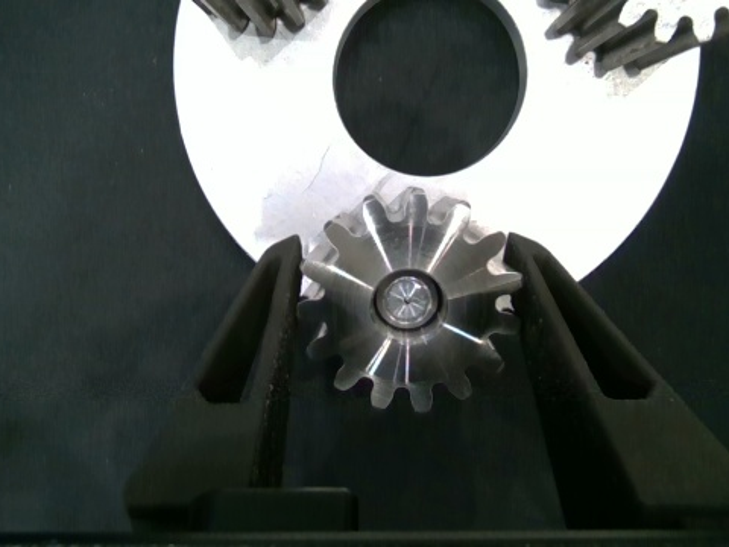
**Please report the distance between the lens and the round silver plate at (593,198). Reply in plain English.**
The round silver plate at (593,198) lies at roughly 132 mm from the camera.

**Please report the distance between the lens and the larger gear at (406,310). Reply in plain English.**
The larger gear at (406,310) lies at roughly 104 mm from the camera.

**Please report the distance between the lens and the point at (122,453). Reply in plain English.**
The point at (122,453) lies at roughly 159 mm from the camera.

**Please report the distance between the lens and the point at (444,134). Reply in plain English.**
The point at (444,134) lies at roughly 135 mm from the camera.

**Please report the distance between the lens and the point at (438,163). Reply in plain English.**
The point at (438,163) lies at roughly 137 mm from the camera.

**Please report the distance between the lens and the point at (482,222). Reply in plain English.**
The point at (482,222) lies at roughly 131 mm from the camera.

